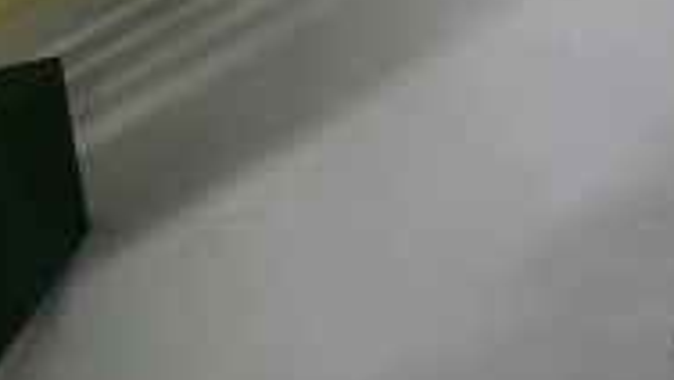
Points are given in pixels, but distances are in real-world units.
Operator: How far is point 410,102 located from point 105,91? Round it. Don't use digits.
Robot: Four centimetres.
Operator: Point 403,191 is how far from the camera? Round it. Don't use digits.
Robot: Ten centimetres.
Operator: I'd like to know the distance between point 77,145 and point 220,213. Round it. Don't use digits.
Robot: Two centimetres.
